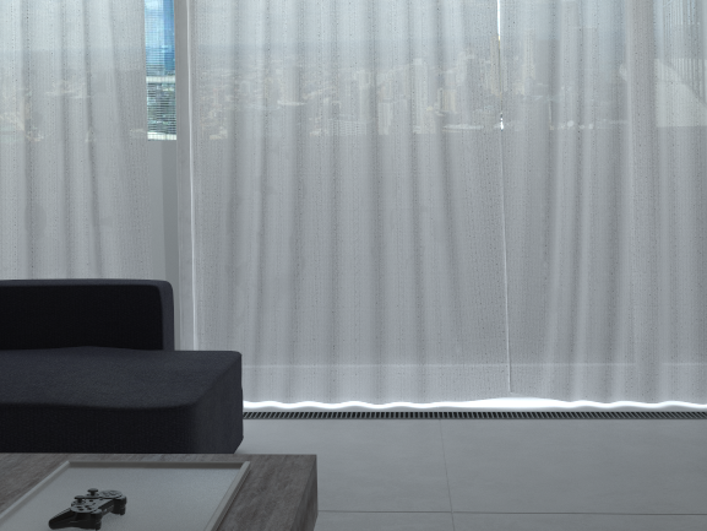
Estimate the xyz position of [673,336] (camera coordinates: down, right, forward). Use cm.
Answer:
(24, 112, 391)

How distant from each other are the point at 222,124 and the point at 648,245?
1577mm

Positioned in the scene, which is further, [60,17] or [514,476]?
[60,17]

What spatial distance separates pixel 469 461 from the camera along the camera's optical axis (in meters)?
3.15

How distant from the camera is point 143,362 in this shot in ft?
9.88

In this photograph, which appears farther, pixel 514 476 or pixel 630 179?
pixel 630 179

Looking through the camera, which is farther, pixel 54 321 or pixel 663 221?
pixel 663 221

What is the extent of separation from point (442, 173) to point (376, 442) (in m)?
1.00

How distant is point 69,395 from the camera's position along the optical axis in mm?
2586

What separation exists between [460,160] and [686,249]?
0.84 metres

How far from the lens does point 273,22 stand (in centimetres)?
387

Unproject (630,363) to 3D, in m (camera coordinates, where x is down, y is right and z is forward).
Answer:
(0.34, 0.97, 3.91)

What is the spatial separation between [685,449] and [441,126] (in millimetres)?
1329

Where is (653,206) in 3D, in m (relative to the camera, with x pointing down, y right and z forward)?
(-0.21, 1.04, 3.83)

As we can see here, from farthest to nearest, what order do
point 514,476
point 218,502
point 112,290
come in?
point 112,290
point 514,476
point 218,502

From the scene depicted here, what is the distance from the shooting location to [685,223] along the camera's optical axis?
12.6ft

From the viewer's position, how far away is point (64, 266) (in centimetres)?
402

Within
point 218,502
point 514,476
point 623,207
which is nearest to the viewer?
point 218,502

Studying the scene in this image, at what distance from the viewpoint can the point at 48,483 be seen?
1.65 m

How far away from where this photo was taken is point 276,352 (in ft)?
13.1

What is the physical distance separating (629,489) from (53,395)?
4.81 feet

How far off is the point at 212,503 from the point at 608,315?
8.41ft

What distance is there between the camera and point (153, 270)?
411 cm
